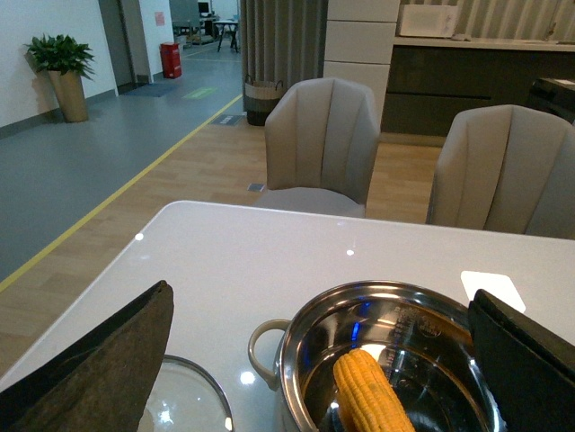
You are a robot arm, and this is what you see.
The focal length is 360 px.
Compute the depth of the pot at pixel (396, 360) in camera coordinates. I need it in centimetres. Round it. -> 42 cm, roughly.
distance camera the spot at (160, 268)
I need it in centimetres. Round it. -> That's 68 cm.
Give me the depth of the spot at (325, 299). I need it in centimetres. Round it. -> The camera is 40 cm from the spot at (325, 299).
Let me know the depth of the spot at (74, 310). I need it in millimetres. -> Roughly 575 mm from the viewpoint.
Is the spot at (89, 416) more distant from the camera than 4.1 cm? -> yes
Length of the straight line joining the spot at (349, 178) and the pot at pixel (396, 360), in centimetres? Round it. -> Roughly 108 cm.
